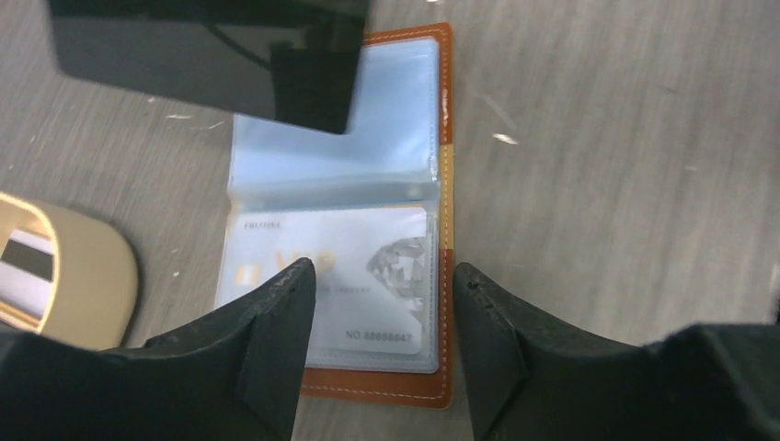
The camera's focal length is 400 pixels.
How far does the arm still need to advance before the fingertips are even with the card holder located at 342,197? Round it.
Looks like 3 centimetres.

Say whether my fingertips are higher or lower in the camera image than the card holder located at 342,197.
The fingertips are lower in the camera image.

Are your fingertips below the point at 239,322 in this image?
No.

